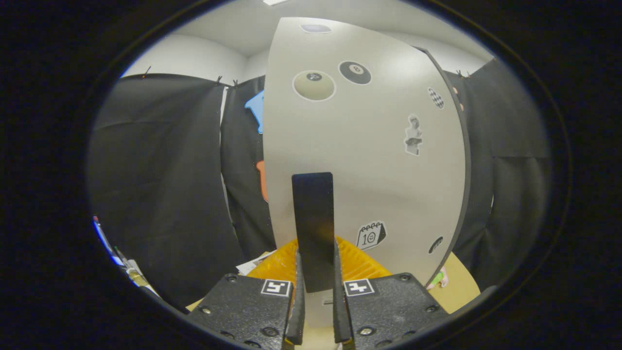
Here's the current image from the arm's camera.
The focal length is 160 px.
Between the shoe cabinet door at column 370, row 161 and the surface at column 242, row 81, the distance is 1354 mm.
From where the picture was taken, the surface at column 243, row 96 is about 916 mm away.
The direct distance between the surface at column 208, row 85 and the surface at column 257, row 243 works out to 1361 mm.
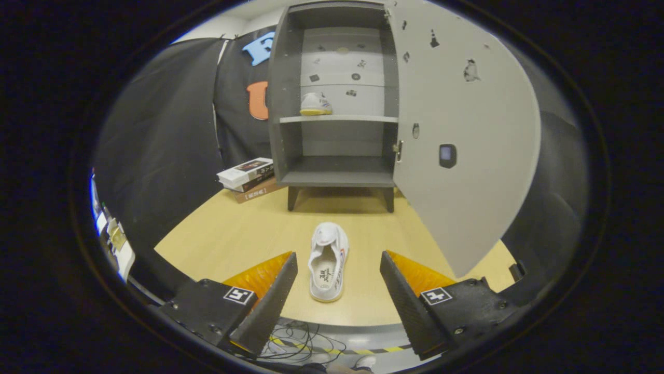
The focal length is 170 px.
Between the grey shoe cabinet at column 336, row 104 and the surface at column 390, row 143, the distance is 288 mm.
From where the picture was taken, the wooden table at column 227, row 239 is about 388 mm away.
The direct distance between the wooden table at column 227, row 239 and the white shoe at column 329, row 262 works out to 305 mm.
